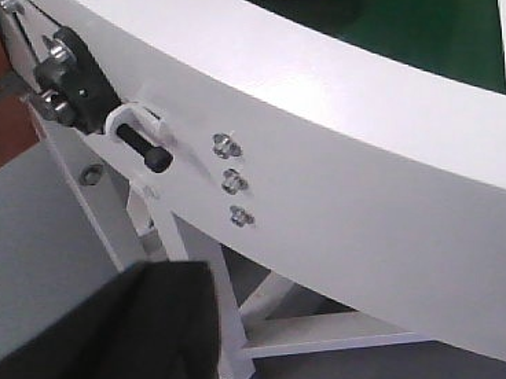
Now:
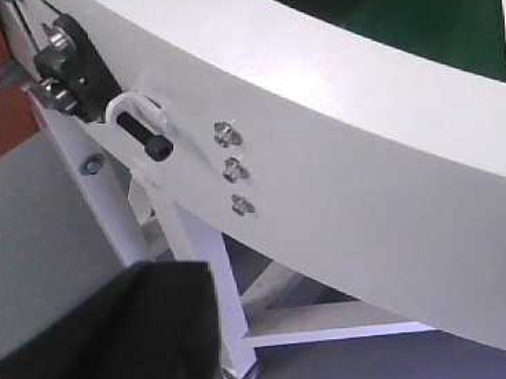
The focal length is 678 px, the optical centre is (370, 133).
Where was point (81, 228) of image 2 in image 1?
[80, 239]
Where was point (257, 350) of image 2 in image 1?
[256, 361]
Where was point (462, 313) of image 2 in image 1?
[461, 325]
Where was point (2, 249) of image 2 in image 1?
[0, 260]
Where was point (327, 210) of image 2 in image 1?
[326, 222]
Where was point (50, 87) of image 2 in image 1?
[49, 98]
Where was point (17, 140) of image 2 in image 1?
[16, 151]
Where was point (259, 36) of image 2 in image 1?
[258, 48]
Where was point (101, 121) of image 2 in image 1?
[100, 132]
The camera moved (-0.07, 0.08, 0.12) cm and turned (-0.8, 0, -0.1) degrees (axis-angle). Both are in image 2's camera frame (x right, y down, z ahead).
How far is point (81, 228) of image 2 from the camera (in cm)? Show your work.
In image 1: (80, 239)
Lens distortion: small
With the camera's turn undone = (80, 239) rotated by (0.8, 0, 0.1) degrees = (80, 229)
Shift in x = 80 - 81 = -1 px, too small to triangulate
Depth: about 122.7 cm
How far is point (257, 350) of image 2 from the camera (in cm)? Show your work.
In image 1: (256, 361)
Lens distortion: small
With the camera's turn undone = (256, 361) rotated by (0.8, 0, 0.1) degrees = (256, 350)
Shift in x = 256 - 257 = -1 px, too small to triangulate
Depth: about 109.4 cm
